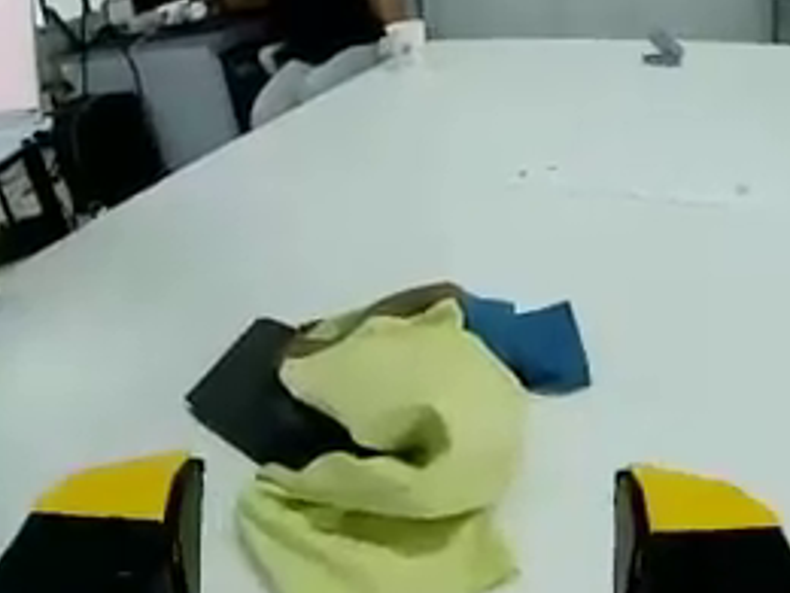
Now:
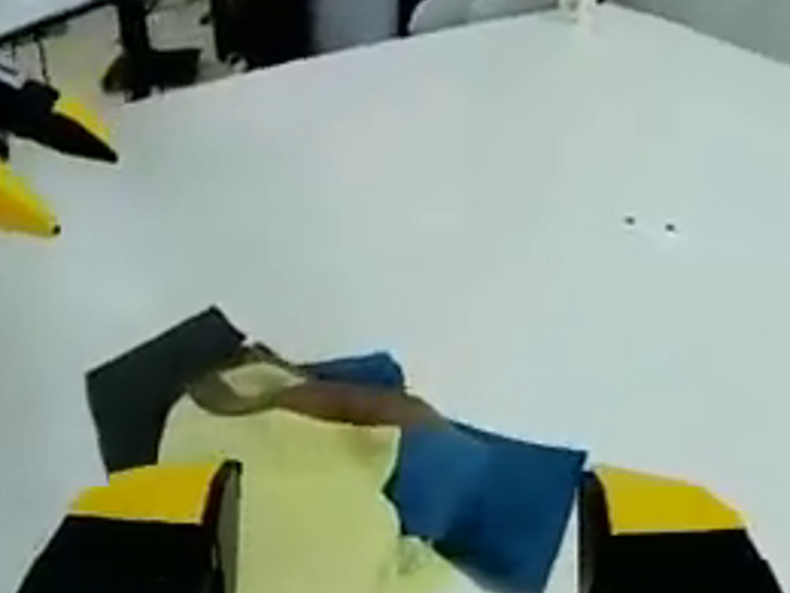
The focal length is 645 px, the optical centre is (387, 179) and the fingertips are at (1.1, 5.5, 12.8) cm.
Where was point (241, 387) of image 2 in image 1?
[324, 335]
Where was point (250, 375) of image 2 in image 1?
[327, 327]
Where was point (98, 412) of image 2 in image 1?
[206, 419]
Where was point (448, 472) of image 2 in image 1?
[491, 323]
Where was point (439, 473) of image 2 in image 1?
[487, 323]
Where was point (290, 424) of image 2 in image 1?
[384, 323]
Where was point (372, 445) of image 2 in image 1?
[440, 313]
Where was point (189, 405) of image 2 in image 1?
[292, 362]
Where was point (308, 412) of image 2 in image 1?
[391, 314]
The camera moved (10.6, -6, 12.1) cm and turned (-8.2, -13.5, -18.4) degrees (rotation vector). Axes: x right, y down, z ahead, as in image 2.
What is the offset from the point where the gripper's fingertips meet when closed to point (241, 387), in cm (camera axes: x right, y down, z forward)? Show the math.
In image 1: (324, 335)
Lens distortion: small
Corrected for the turn = (324, 335) rotated by (8.2, 13.5, 18.4) degrees = (444, 238)
Disparity in x = 444 − 241 = 203 px
Pixels from centre = 444 − 387 = 57 px
Depth = (focal length × move right − pixels from centre × move ahead) ÷ disparity = (645 × 10.6 − 57 × 12.1) ÷ 203 = (6837 − 689.7) ÷ 203 = 6147.3 ÷ 203 = 30.3 cm
Right of the camera ≈ -7.2 cm
Down from the camera ≈ 10.3 cm
From the fingertips = (right, down, depth) − fingertips = (-7.2, 10.3, 30.3) − (1.1, 5.5, 12.8) = (-8.3, 4.8, 17.5) cm
Would the fingertips close on that exact spot? no
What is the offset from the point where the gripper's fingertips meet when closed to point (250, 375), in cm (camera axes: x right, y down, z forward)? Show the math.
In image 1: (327, 327)
Lens distortion: small
Corrected for the turn = (327, 327) rotated by (8.2, 13.5, 18.4) degrees = (449, 232)
Disparity in x = 449 − 250 = 199 px
Pixels from centre = 449 − 387 = 62 px
Depth = (focal length × move right − pixels from centre × move ahead) ÷ disparity = (645 × 10.6 − 62 × 12.1) ÷ 199 = (6837 − 750.2) ÷ 199 = 6086.8 ÷ 199 = 30.6 cm
Right of the camera ≈ -6.8 cm
Down from the camera ≈ 9.8 cm
From the fingertips = (right, down, depth) − fingertips = (-6.8, 9.8, 30.6) − (1.1, 5.5, 12.8) = (-7.9, 4.3, 17.8) cm
Would the fingertips close on that exact spot? no
